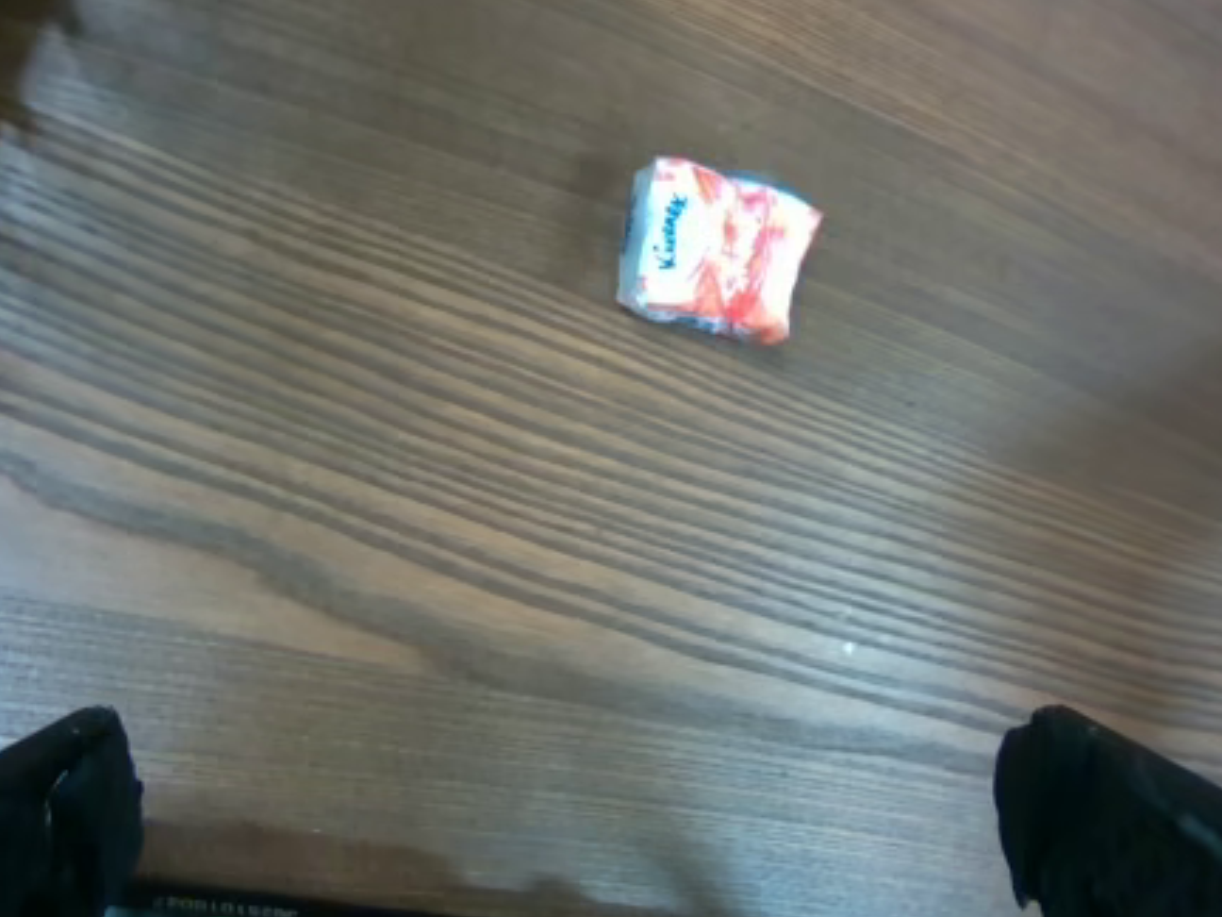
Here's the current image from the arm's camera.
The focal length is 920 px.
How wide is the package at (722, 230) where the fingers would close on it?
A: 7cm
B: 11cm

A: 7cm

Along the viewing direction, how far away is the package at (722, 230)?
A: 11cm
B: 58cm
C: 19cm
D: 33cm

D: 33cm

